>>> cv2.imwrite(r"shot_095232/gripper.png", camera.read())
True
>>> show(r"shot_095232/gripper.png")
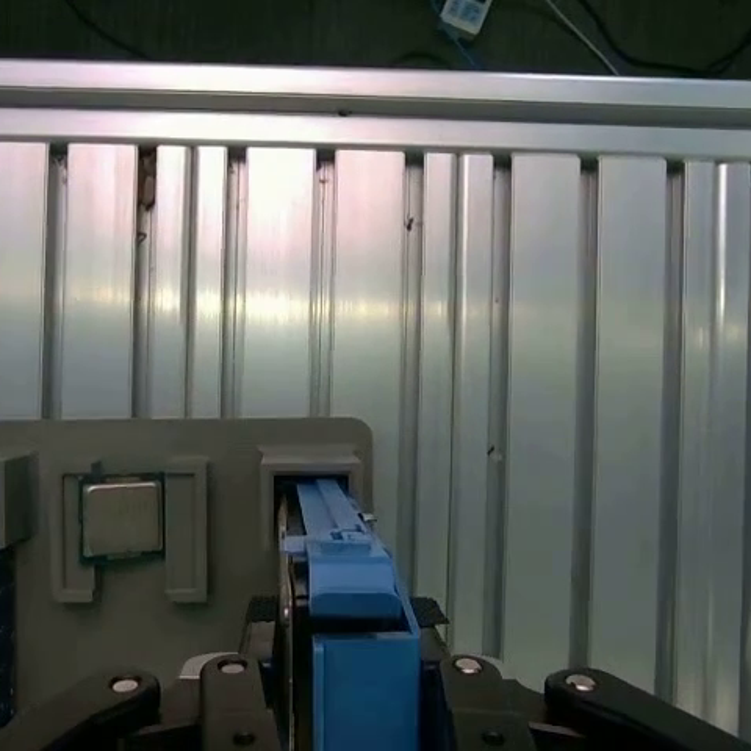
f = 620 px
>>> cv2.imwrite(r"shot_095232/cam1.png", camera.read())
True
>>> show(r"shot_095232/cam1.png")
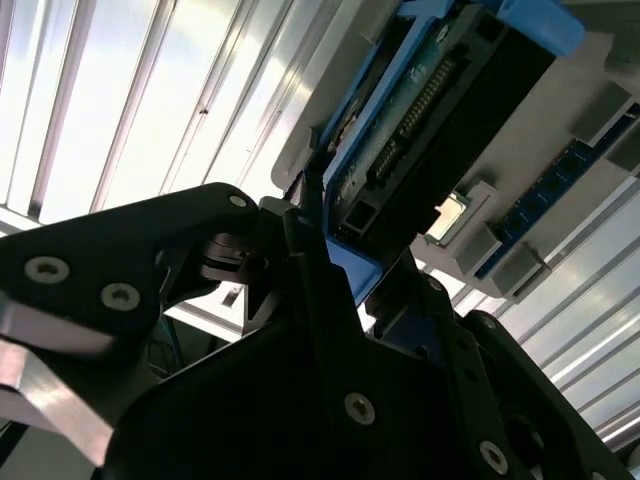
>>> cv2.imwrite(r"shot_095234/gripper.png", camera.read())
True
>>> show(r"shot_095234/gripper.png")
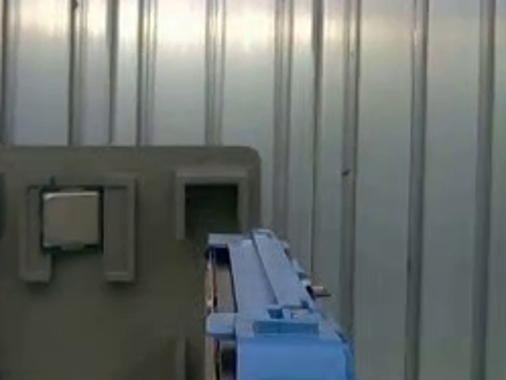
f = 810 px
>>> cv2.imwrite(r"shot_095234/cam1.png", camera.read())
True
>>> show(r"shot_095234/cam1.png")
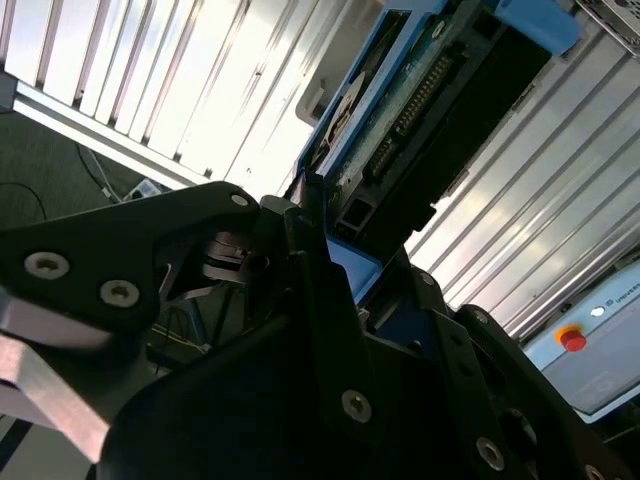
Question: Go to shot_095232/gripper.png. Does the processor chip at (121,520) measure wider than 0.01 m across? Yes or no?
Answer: yes

